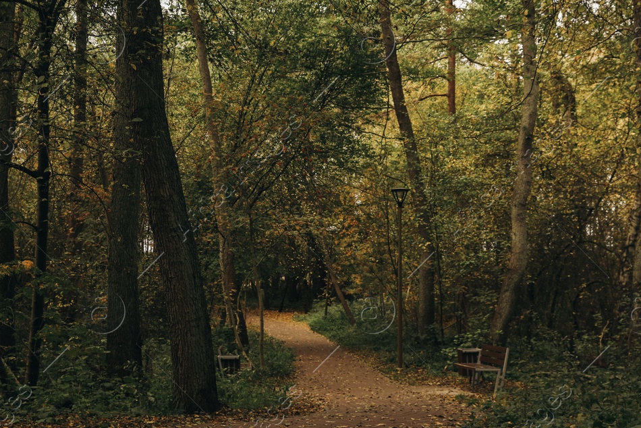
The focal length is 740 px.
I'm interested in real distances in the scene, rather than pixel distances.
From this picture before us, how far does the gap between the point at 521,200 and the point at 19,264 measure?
41.9 ft

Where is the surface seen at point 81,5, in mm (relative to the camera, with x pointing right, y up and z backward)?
(-3044, 2672, -9027)

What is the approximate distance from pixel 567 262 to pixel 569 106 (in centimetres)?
518

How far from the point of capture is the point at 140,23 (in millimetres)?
9523

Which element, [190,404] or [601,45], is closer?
[190,404]

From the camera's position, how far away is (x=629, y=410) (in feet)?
25.4

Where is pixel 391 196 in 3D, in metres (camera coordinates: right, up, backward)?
(2.05, 0.54, -21.86)

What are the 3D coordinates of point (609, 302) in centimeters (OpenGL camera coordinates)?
(663, -201, -1802)

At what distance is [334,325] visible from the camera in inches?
1180

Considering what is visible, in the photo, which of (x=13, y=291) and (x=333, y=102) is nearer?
(x=13, y=291)

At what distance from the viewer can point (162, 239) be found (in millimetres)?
9851

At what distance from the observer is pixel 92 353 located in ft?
36.0

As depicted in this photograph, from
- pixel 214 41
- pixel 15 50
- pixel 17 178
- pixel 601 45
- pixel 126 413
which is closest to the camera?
pixel 15 50

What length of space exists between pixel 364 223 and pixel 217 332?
557 centimetres

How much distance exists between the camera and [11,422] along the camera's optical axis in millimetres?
8025

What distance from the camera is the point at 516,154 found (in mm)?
20997

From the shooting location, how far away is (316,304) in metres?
37.4

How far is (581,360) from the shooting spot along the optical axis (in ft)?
45.6

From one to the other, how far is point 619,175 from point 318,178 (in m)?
7.73

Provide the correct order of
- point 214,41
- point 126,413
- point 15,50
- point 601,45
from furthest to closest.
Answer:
point 601,45 → point 214,41 → point 126,413 → point 15,50

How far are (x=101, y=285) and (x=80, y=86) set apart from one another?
26.7 feet

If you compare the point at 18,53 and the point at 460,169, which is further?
the point at 460,169

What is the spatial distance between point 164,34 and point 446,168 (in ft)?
43.5
